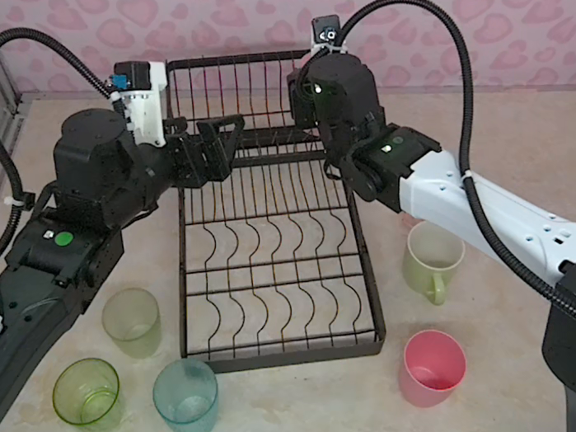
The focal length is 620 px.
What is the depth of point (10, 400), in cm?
47.7
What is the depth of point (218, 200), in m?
1.038
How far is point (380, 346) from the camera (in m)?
0.868
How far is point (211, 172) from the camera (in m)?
0.668
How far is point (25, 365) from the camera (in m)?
0.487
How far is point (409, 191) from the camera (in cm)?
61.4
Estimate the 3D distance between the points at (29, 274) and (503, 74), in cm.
102.1
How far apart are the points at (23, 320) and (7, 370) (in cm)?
4.0
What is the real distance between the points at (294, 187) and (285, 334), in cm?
26.0
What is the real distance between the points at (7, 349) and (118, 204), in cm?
17.0
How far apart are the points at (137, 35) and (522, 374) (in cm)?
85.9
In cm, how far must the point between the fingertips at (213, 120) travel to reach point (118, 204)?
18.6
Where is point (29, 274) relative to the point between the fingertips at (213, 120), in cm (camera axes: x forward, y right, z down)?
-22.5, -13.3, 13.9
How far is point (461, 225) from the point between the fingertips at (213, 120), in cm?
31.5
